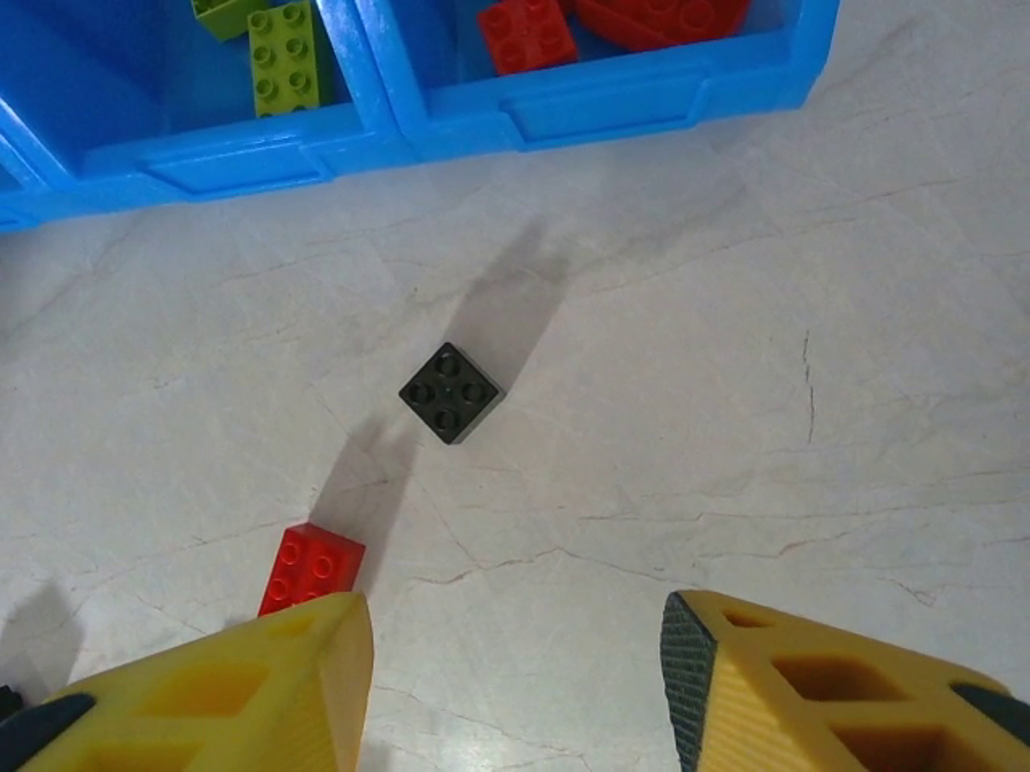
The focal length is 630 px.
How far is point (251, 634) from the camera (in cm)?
7.6
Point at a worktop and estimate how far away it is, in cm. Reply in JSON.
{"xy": [805, 402], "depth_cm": 25.7}
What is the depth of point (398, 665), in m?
0.280
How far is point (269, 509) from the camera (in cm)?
29.6
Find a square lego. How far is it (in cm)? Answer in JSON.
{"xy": [451, 391], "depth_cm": 26.5}
